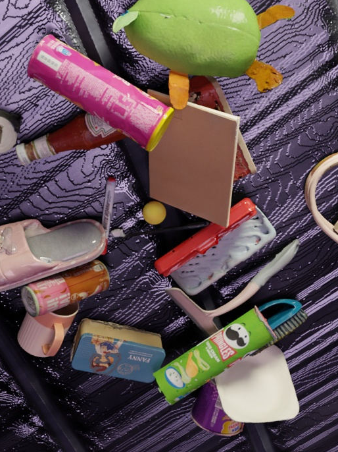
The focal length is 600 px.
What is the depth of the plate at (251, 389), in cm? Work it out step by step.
Edges: (266, 348), (289, 419)
Actual span across the line of sight ≈ 14.6 cm
Span in pixels = sqrt((289 - 266)^2 + (419 - 348)^2) = 75 px
Distance = focal length * actual span / span in pixels = 600 * 14.6 / 75 = 116.8 cm
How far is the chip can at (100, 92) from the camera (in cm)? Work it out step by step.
Edges: (32, 52), (163, 132)
Actual span across the line of sight ≈ 22.1 cm
Span in pixels = sqrt((163 - 32)^2 + (132 - 52)^2) = 153 px
Distance = focal length * actual span / span in pixels = 600 * 22.1 / 153 = 86.7 cm
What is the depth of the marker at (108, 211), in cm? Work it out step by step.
Edges: (111, 176), (102, 254)
Actual span across the line of sight ≈ 13.5 cm
Span in pixels = sqrt((111 - 102)^2 + (254 - 176)^2) = 79 px
Distance = focal length * actual span / span in pixels = 600 * 13.5 / 79 = 102.5 cm
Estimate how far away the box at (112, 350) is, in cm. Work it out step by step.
Edges: (73, 343), (164, 360)
Actual span across the line of sight ≈ 17.7 cm
Span in pixels = sqrt((164 - 73)^2 + (360 - 343)^2) = 93 px
Distance = focal length * actual span / span in pixels = 600 * 17.7 / 93 = 114.2 cm
